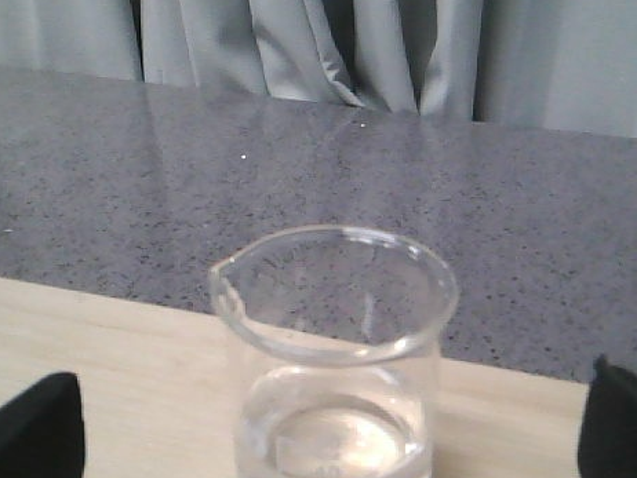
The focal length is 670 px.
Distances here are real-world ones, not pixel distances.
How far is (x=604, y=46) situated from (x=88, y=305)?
15.54 inches

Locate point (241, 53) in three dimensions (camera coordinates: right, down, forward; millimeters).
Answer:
(-62, -152, 555)

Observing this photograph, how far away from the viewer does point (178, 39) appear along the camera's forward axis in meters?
0.563

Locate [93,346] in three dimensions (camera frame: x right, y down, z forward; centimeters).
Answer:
(-7.0, 3.4, 21.5)

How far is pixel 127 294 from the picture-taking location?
0.917 feet

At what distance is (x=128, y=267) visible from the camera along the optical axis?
300 millimetres

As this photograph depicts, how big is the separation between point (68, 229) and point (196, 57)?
0.269 metres

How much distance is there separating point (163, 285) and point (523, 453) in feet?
0.545

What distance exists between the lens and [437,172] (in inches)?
15.95

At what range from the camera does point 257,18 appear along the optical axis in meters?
0.537

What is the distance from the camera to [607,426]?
108mm

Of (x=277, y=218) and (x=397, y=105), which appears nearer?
(x=277, y=218)

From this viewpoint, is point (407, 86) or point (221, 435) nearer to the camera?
point (221, 435)

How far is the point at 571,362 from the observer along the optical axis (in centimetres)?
23.7

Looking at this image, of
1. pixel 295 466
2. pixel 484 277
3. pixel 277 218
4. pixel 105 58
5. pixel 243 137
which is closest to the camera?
pixel 295 466

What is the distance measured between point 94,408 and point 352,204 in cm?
20.1

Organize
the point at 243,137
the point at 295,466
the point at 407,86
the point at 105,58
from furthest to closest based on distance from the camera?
the point at 105,58 → the point at 407,86 → the point at 243,137 → the point at 295,466

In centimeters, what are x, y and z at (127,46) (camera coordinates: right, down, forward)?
(-16.5, -16.7, 59.1)

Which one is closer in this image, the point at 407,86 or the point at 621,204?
the point at 621,204

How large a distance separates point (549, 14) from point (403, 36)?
0.105 m

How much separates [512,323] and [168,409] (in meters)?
0.137

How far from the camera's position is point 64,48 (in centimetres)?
61.2

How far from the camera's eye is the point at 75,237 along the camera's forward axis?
327 millimetres
